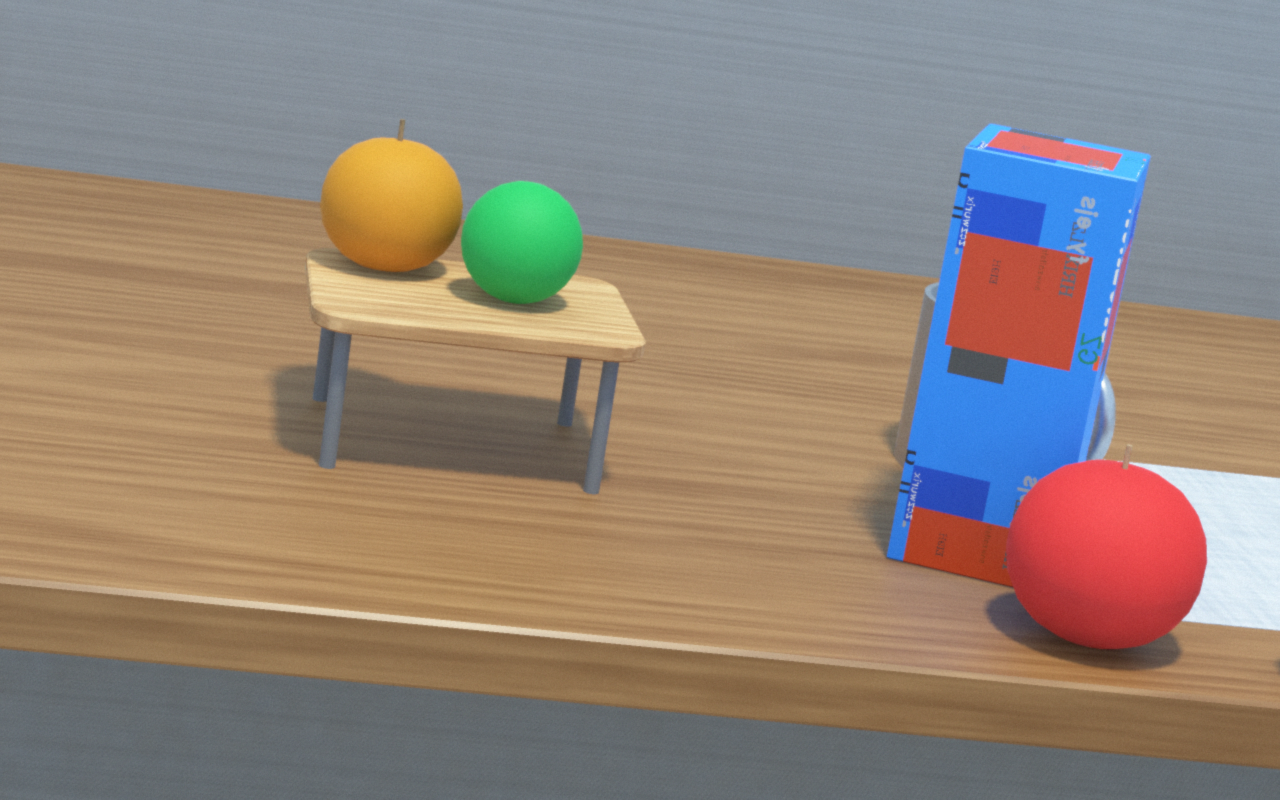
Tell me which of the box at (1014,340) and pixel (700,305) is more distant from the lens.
pixel (700,305)
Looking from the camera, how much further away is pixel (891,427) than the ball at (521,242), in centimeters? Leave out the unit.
20.0
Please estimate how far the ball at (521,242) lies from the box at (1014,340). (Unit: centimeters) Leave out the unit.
22.6
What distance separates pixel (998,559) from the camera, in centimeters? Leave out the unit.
113.3
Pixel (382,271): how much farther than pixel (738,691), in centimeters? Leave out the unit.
19.0
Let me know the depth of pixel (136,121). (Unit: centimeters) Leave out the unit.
162.9
